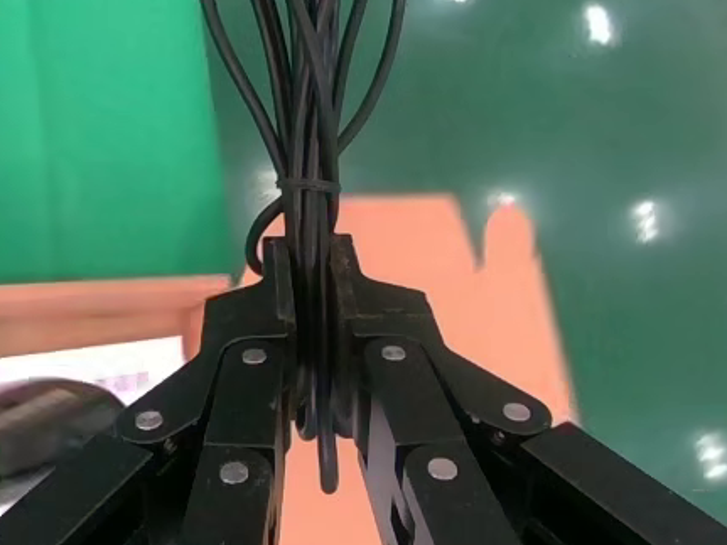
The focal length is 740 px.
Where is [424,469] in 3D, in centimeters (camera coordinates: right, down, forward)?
(0.7, 2.4, 9.1)

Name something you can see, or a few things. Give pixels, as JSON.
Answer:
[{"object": "thin black bundled mouse cord", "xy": [309, 95]}]

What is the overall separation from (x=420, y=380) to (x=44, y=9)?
0.375 metres

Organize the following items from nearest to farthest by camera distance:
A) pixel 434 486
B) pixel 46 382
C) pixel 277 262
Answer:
pixel 434 486 → pixel 277 262 → pixel 46 382

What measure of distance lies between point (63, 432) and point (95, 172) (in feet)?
0.468

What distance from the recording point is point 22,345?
0.328 metres

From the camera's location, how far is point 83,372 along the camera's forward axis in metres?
0.340

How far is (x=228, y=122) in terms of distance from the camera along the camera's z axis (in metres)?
0.444

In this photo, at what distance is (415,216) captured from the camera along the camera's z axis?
0.424 metres

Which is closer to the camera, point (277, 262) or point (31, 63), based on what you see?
point (277, 262)

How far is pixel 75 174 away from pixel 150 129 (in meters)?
0.056

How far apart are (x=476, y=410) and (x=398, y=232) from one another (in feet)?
1.020

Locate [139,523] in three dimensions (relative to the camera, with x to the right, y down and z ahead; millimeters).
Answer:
(-29, 32, 91)

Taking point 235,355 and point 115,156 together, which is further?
point 115,156

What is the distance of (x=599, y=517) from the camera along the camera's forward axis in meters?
0.090

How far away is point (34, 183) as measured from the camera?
0.368 m

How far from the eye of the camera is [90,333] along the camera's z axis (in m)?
0.345

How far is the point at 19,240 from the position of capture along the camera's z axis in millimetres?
354
